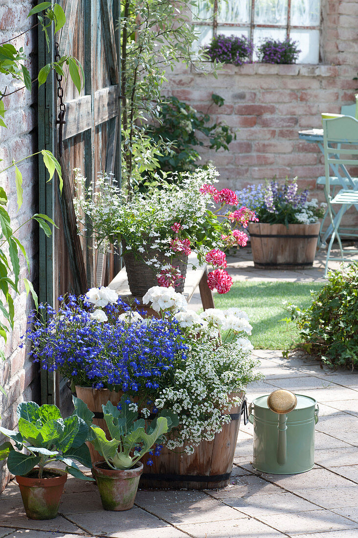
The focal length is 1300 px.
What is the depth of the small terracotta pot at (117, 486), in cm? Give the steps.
Edge pixels: (92, 469), (143, 469)
Physical span ~ 17.5 cm
Span in the image = 143 - 92 = 51 px
Depth = focal length * physical span / span in the image = 1300 * 17.5 / 51 = 446.1 cm
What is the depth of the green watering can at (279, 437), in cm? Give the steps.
Edge pixels: (283, 389), (283, 474)
Physical span ~ 34.0 cm
Span in the image = 474 - 389 = 85 px
Depth = focal length * physical span / span in the image = 1300 * 34.0 / 85 = 520.0 cm
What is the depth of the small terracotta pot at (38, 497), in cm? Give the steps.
Edge pixels: (15, 478), (67, 478)
Physical span ~ 17.1 cm
Span in the image = 67 - 15 = 52 px
Depth = focal length * physical span / span in the image = 1300 * 17.1 / 52 = 427.5 cm
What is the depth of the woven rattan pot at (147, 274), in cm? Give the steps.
Edge pixels: (123, 259), (187, 259)
Physical span ~ 32.6 cm
Span in the image = 187 - 123 = 64 px
Depth = focal length * physical span / span in the image = 1300 * 32.6 / 64 = 662.2 cm
